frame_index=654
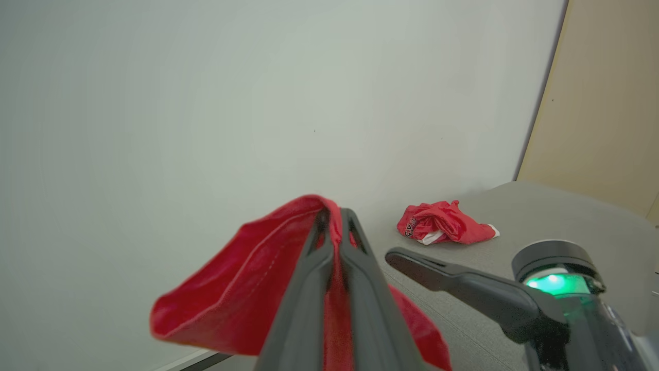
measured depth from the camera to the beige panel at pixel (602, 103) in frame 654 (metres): 0.981
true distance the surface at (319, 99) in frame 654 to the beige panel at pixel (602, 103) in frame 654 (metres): 1.221
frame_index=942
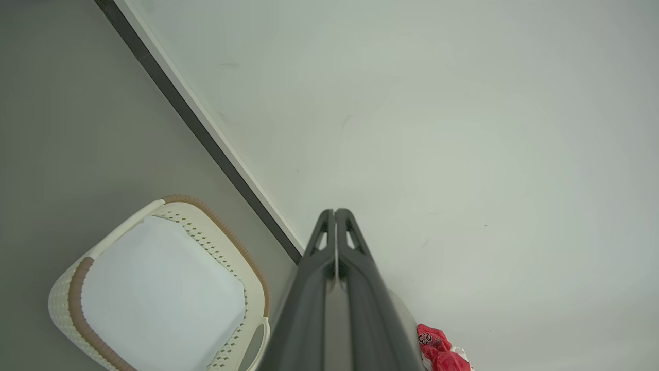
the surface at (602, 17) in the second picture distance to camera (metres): 0.389
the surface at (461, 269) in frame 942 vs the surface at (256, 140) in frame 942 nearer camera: surface at (256, 140) in frame 942
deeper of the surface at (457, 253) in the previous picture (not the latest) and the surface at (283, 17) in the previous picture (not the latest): surface at (457, 253) in the previous picture (not the latest)
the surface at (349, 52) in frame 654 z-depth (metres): 0.605
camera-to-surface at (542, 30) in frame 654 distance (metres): 1.079
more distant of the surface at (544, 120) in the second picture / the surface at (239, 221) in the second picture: surface at (239, 221) in the second picture
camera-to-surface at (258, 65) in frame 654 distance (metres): 0.499
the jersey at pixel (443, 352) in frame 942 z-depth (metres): 0.605
